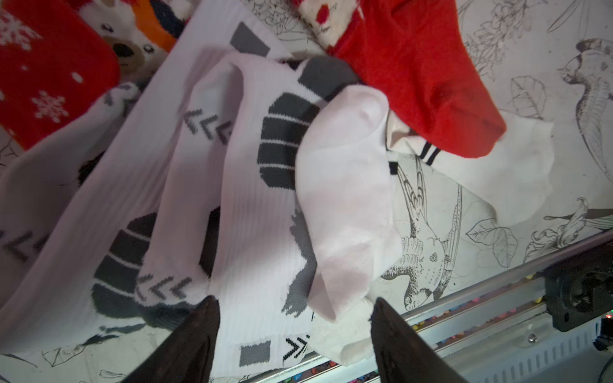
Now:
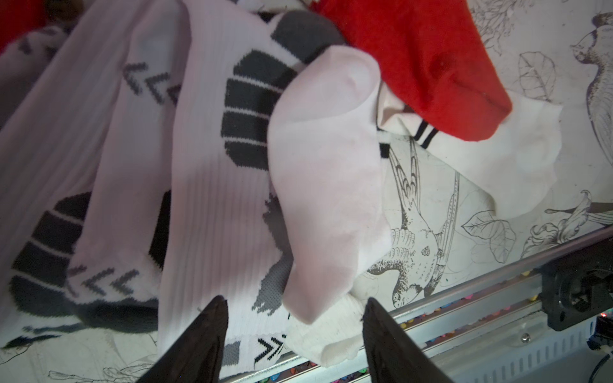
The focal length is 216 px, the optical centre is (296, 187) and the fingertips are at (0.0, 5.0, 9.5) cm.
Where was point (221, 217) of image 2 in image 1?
[256, 231]
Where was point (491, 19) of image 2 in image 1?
[484, 50]
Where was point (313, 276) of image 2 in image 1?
[334, 281]
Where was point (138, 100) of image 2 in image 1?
[194, 138]
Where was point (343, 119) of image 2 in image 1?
[357, 144]
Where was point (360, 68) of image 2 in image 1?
[372, 103]
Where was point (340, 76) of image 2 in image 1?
[356, 111]
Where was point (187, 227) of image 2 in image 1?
[230, 240]
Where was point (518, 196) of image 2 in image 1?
[516, 205]
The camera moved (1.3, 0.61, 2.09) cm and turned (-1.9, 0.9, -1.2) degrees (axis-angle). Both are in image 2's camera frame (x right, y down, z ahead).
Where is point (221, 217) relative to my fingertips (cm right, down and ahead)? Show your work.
Match in image 1: (256, 231)
Lens distortion: small
With the camera's turn undone = (256, 231) rotated by (1.9, -0.9, 1.2) degrees = (252, 223)
Disparity in x = 252 - 221 = 31 px
Pixels from centre = 252 - 296 = -44 px
Depth = (focal length * move right - pixels from centre * move ahead) / disparity = (216 * 1.3 - (-44) * 2.09) / 31 = (280.8 - (-91.96)) / 31 = 372.76 / 31 = 12.0 cm
Right of the camera = (x - centre x) * depth / focal length = (221 - 296) * 12.0 / 216 = -4.2 cm
Down from the camera = (y - centre y) * depth / focal length = (217 - 187) * 12.0 / 216 = 1.7 cm
From the fingertips = (right, down, depth) - fingertips = (-4.2, 1.7, 12.0) - (0.0, 5.0, 9.5) = (-4.2, -3.3, 2.5) cm
If I closed now, would that point be between the fingertips? no
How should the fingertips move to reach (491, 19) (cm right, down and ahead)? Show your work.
Match in image 1: (484, 50)
Lens distortion: small
With the camera's turn undone = (484, 50) rotated by (1.9, -0.9, 1.2) degrees = (485, 46)
Disparity in y = 46 - 19 = 27 px
Pixels from centre = 46 - 187 = -141 px
Depth = (focal length * move down - pixels from centre * move ahead) / disparity = (216 * 0.61 - (-141) * 2.09) / 27 = (131.76 - (-294.69)) / 27 = 426.45 / 27 = 15.8 cm
Right of the camera: about 14.5 cm
Down from the camera: about -11.6 cm
From the fingertips = (right, down, depth) - fingertips = (14.5, -11.6, 15.8) - (0.0, 5.0, 9.5) = (14.5, -16.6, 6.3) cm
If I closed now, would that point be between the fingertips? no
